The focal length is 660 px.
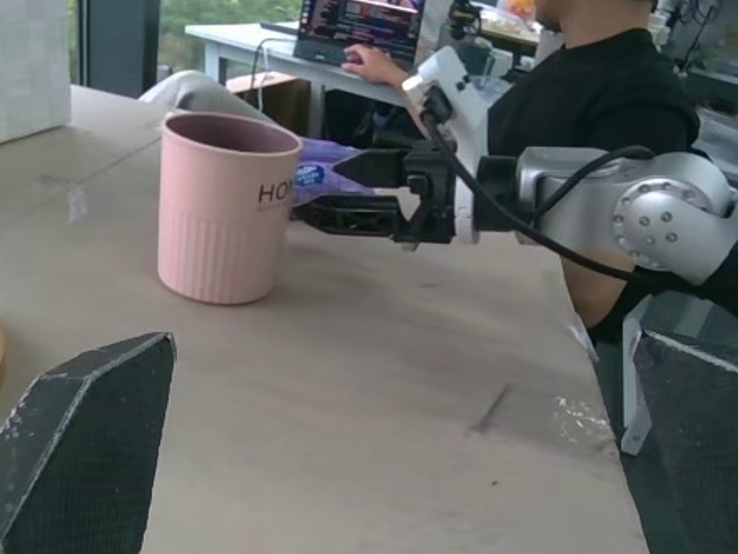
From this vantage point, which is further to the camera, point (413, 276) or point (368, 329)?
point (413, 276)

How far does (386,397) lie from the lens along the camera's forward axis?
0.340 m

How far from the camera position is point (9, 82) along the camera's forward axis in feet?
1.727

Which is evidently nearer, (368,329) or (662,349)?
(662,349)

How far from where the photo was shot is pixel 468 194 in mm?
386

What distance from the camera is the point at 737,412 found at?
3.04 inches

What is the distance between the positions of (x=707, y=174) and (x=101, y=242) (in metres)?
0.361

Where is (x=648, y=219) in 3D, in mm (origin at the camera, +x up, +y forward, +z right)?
(30, 352, 147)

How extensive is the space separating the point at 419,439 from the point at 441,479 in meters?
0.027

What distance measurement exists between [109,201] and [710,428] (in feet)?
1.565

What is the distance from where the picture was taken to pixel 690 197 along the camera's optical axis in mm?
346

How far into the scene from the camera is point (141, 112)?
2.310 ft

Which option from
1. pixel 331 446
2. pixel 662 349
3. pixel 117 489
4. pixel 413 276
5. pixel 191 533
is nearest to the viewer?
pixel 117 489

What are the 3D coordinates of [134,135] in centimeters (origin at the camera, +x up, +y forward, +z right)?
(13.6, 63.5, -22.6)

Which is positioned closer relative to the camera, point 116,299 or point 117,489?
point 117,489

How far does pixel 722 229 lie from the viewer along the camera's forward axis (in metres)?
0.346

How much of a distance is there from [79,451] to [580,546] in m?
0.262

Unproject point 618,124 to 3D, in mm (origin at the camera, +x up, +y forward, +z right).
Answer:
(185, 817, 302)

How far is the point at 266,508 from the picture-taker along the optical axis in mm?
255

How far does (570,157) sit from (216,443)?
248 millimetres

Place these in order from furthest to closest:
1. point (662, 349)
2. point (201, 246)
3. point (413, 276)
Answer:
point (413, 276), point (201, 246), point (662, 349)

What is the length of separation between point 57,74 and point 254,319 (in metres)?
0.354

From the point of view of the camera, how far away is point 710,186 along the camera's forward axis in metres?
0.349
